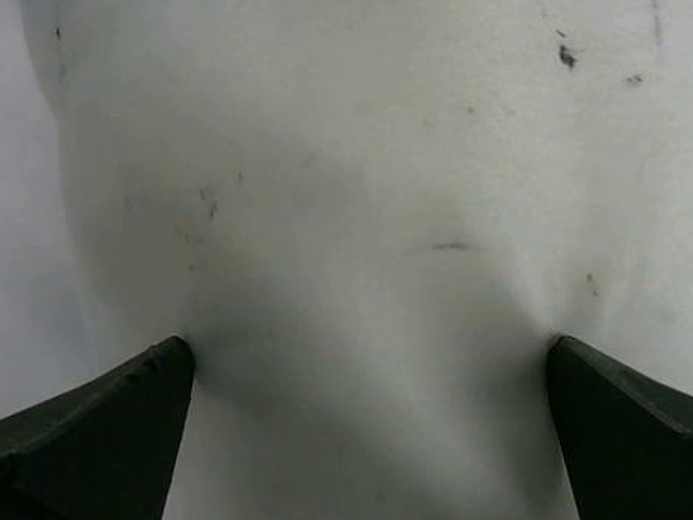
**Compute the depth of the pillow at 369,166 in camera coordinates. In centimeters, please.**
About 13.5 cm.

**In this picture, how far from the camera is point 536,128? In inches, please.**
About 5.3 in.

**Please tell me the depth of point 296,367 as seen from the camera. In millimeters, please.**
About 142 mm.

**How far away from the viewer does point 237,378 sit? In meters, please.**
About 0.150 m.

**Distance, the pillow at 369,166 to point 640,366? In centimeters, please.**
About 7.9 cm.

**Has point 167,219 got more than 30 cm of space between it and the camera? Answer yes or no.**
No.

